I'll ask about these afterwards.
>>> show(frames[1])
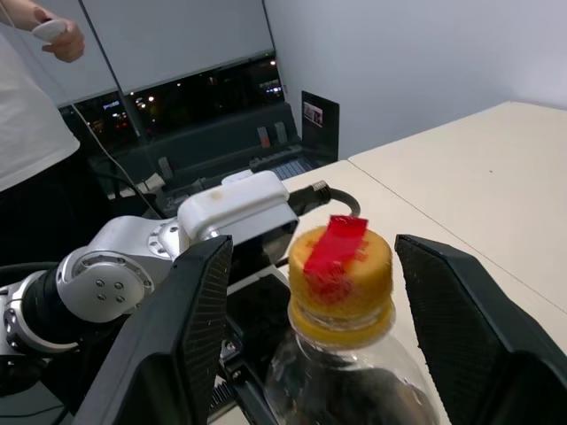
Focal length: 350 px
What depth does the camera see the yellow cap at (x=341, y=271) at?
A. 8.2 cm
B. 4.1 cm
A
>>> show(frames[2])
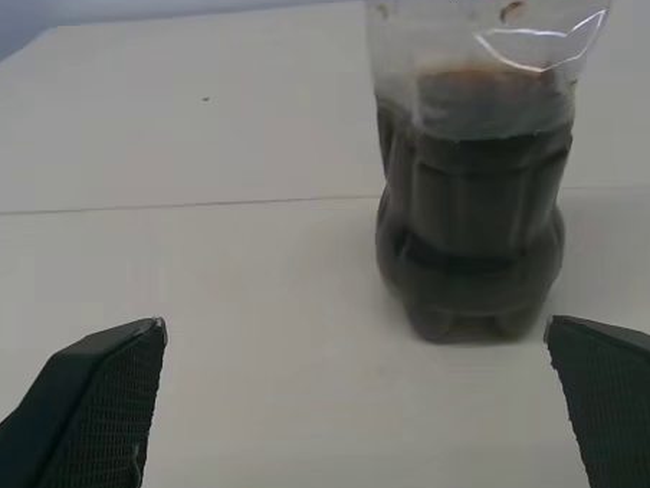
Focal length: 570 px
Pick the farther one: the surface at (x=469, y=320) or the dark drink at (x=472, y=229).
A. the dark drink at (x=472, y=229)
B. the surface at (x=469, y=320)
B
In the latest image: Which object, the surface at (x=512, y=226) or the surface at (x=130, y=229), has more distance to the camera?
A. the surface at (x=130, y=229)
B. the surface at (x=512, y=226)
A
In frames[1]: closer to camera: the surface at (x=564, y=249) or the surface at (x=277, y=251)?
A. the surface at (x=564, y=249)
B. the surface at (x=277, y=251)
B
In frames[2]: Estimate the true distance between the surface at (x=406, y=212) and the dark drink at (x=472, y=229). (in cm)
2.2 cm.
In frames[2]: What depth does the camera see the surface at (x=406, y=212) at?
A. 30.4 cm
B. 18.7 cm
B
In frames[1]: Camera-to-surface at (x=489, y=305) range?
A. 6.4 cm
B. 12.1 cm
A
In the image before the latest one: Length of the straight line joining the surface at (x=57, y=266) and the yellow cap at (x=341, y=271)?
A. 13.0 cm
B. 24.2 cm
B
